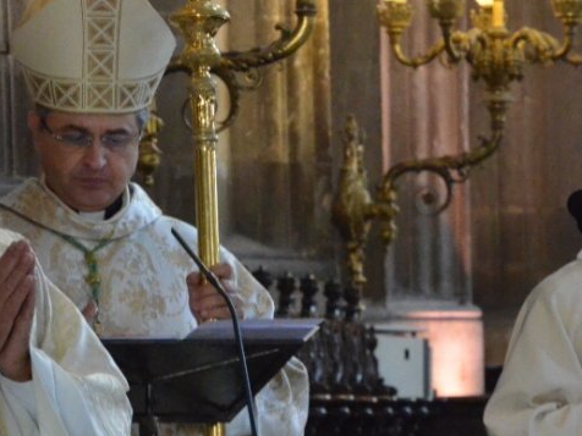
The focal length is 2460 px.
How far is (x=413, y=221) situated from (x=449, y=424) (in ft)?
9.28

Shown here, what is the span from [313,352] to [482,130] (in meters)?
5.16

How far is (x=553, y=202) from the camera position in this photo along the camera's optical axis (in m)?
15.4

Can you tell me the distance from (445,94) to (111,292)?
32.4ft

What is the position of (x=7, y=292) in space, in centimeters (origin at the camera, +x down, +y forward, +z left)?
(11, 368, 42)

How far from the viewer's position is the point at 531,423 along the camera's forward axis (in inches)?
205

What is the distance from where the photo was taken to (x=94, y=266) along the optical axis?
4.92 m

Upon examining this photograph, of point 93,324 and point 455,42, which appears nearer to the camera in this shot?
point 93,324

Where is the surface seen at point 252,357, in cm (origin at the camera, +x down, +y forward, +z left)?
(23, 403, 6)

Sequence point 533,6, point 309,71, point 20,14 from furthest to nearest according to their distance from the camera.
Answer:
point 533,6
point 309,71
point 20,14

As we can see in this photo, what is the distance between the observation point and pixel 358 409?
957 cm

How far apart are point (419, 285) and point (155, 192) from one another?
3470 millimetres

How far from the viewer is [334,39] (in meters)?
13.9

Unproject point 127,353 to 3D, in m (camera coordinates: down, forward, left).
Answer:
(0.22, 4.07, 0.27)

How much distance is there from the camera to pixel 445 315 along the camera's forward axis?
47.5 feet

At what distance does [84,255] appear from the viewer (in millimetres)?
4919

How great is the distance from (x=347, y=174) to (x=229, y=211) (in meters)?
0.64

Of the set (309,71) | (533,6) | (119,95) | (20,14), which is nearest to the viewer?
(119,95)

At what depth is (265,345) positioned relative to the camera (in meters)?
3.98

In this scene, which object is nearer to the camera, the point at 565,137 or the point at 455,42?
the point at 455,42

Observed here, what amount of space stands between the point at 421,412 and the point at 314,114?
2190 millimetres

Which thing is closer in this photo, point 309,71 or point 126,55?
point 126,55

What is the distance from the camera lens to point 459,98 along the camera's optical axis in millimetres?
14857
